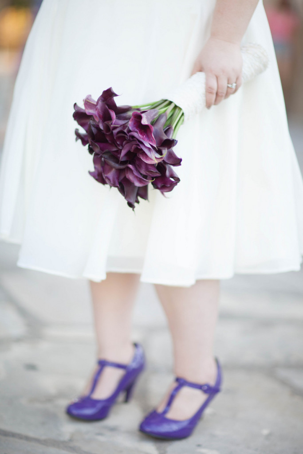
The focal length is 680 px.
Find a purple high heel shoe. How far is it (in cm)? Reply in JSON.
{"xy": [174, 425], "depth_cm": 148.8}
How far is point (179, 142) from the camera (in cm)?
138.9
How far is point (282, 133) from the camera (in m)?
1.47
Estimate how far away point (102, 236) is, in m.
1.38
